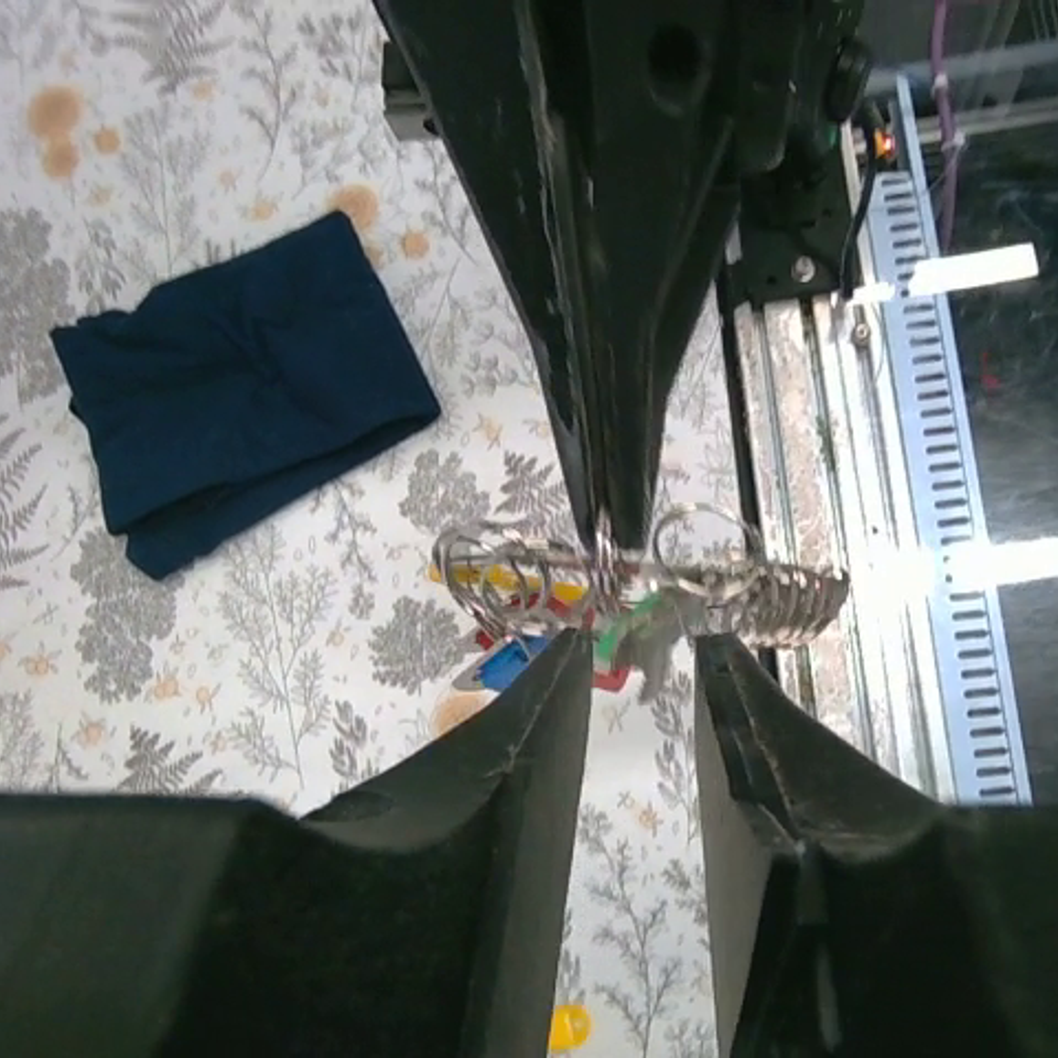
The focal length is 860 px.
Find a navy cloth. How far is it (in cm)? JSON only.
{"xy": [263, 373], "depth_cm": 54.2}
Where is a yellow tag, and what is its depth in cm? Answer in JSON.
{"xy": [571, 1026], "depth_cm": 48.1}
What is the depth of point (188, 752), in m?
0.539
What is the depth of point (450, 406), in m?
0.553
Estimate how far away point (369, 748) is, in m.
0.524
